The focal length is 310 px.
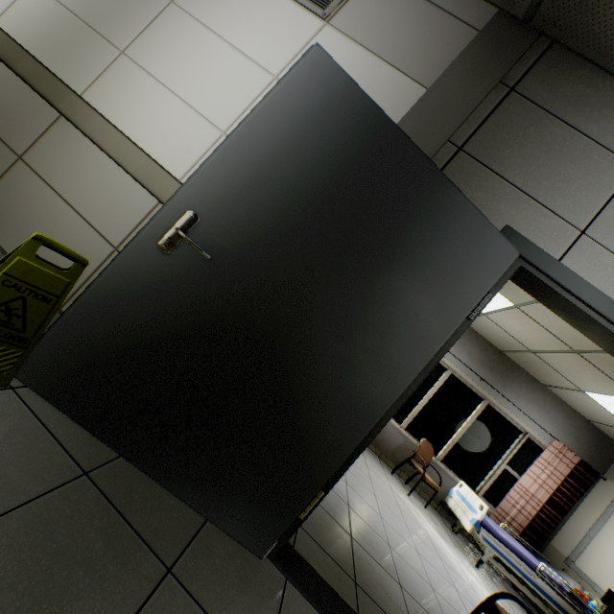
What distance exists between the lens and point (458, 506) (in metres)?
5.18

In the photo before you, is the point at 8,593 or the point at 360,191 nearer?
the point at 8,593

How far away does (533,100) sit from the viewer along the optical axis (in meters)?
1.81

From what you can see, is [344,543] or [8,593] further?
[344,543]

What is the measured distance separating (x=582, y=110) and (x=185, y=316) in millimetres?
2486

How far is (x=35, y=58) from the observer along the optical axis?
212cm

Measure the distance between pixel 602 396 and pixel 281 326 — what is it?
6.04 metres

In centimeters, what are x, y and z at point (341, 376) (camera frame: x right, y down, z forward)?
(17, 34, 151)

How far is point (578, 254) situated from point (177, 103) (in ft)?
8.49

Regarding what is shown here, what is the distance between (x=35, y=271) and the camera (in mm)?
1234

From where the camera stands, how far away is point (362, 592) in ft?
6.40

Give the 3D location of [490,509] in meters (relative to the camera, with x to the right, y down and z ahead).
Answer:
(3.51, 3.88, 5.87)

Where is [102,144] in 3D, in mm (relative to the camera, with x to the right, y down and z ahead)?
(-1319, -1047, 1978)

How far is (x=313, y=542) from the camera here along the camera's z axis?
2014mm

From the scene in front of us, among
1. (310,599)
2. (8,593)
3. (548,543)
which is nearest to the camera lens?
(8,593)

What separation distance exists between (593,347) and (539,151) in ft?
11.7

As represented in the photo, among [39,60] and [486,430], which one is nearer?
[39,60]

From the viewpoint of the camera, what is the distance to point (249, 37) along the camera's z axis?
2047mm

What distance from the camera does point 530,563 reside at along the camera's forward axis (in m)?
4.48

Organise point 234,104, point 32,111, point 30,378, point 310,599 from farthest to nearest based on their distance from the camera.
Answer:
point 32,111, point 234,104, point 310,599, point 30,378

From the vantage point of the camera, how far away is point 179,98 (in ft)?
6.66

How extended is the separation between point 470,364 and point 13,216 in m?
7.09

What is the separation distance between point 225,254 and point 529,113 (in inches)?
76.5
